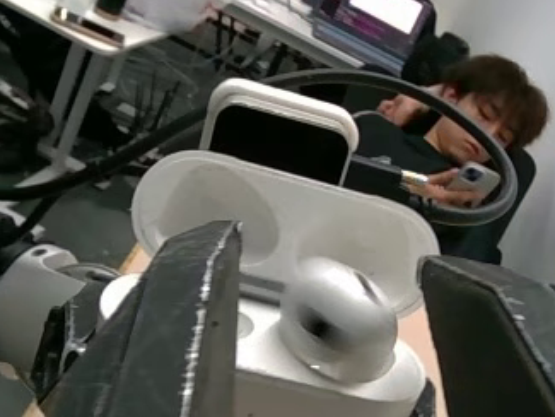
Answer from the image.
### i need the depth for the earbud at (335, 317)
13.0 cm.

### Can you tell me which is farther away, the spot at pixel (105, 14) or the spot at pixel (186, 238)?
The spot at pixel (105, 14).

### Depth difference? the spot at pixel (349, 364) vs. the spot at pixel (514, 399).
6.0 cm.

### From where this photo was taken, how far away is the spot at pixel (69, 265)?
28.6 cm.

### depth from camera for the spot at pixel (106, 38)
157.9 cm.

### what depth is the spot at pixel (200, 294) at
7.2 cm.

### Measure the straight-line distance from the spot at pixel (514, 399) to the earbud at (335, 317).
6.3 cm.

